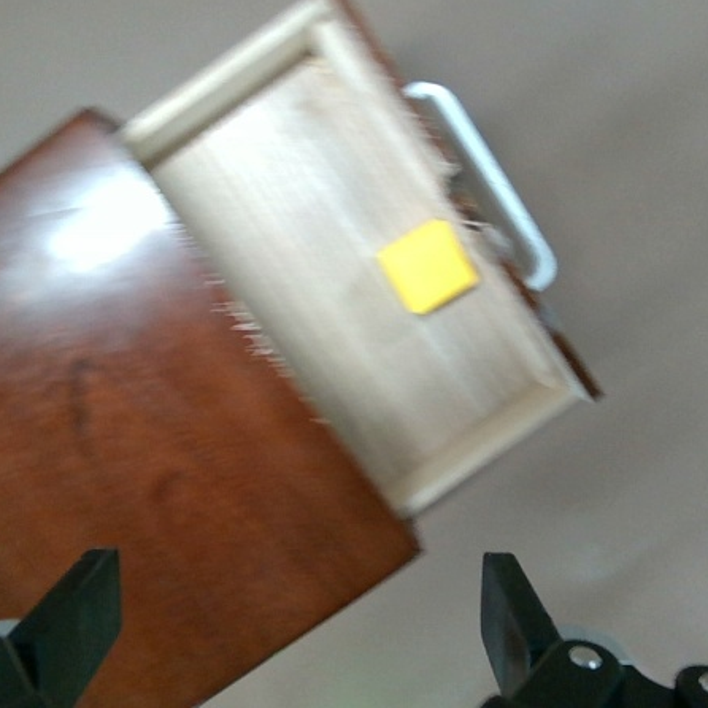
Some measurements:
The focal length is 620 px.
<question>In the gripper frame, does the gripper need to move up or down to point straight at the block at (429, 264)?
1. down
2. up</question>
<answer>2</answer>
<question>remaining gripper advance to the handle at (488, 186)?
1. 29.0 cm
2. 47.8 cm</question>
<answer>1</answer>
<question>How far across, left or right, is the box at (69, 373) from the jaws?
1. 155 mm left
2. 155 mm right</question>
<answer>1</answer>
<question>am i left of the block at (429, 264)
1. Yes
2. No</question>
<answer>1</answer>
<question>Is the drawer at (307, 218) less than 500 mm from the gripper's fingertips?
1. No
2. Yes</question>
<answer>2</answer>
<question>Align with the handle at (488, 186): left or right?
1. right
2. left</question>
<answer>1</answer>
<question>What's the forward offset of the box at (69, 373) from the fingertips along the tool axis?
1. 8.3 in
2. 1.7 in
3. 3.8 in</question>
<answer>1</answer>
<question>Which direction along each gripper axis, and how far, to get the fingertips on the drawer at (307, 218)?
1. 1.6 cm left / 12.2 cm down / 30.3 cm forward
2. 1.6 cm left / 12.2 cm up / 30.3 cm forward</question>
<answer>2</answer>
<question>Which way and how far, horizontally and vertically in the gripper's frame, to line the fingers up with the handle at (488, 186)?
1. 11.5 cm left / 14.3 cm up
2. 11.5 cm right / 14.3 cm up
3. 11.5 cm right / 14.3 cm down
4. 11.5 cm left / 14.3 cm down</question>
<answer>2</answer>
